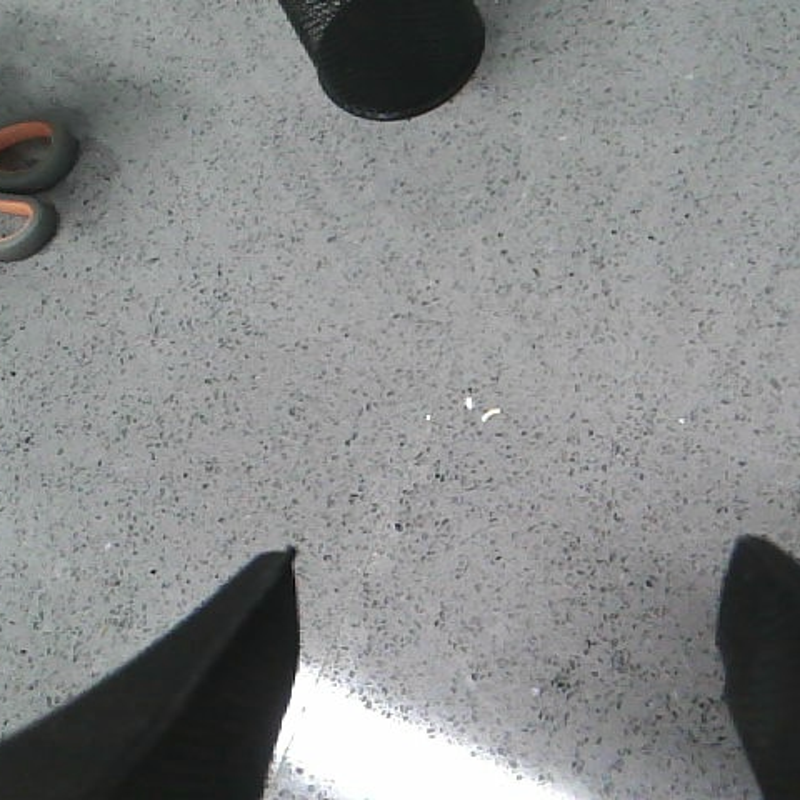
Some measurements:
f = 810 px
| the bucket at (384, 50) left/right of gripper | left |
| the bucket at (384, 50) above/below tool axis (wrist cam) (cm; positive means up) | 8.1 |
